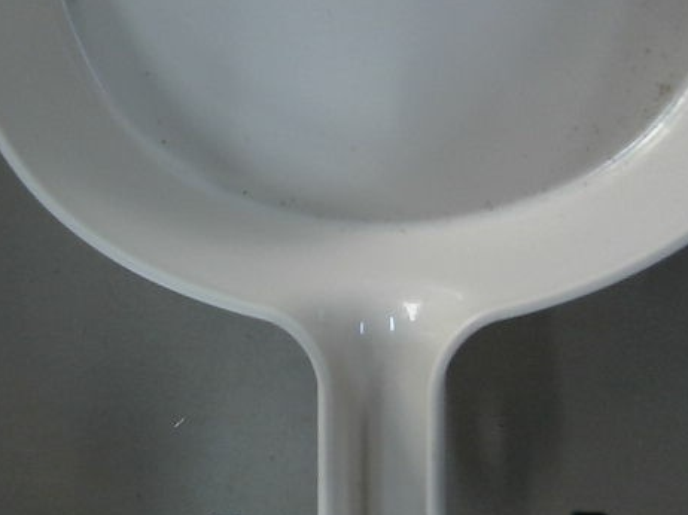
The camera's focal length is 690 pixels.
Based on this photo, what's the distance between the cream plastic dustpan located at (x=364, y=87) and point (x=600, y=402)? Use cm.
12.6 cm
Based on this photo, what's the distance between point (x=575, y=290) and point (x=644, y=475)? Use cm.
7.7 cm
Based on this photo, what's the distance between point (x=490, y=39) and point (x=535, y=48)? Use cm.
1.3 cm
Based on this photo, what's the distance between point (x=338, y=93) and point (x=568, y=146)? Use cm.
7.1 cm
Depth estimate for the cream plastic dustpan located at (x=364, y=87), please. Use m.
About 0.213 m from the camera.
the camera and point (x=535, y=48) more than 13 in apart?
no
